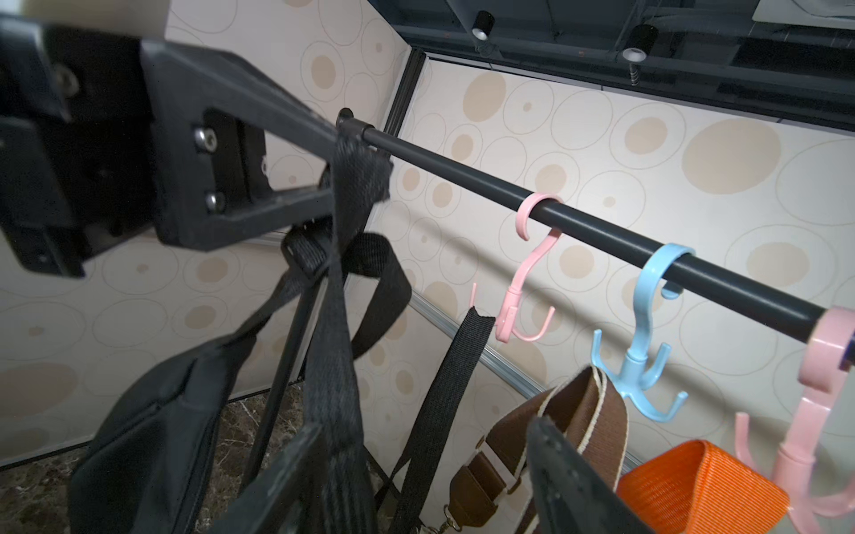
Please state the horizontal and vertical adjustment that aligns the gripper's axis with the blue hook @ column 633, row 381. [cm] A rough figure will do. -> 15cm to the right; 8cm down
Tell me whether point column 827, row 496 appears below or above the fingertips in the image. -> below
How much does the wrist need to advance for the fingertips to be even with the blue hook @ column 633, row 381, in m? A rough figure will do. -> 0.10m
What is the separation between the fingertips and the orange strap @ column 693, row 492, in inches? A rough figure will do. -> 7in
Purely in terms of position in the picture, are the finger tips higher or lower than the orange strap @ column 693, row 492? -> higher
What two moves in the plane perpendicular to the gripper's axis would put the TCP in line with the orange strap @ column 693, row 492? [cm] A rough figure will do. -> 15cm to the right; 10cm down
